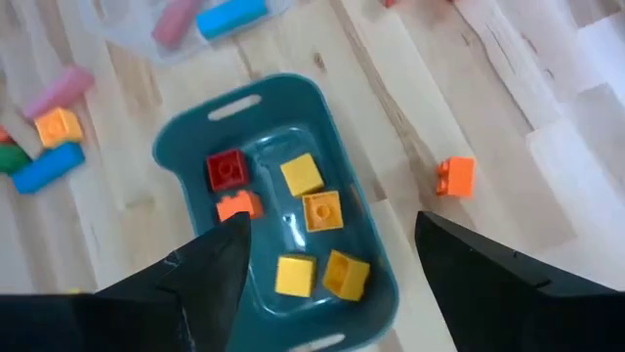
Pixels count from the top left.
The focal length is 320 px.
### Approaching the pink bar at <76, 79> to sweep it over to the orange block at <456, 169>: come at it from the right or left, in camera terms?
Left.

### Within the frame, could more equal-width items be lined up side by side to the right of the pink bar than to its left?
Yes.

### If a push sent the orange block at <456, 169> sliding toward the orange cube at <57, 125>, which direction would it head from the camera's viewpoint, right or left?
Left.

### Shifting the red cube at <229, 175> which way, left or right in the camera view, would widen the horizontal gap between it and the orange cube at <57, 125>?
Right.

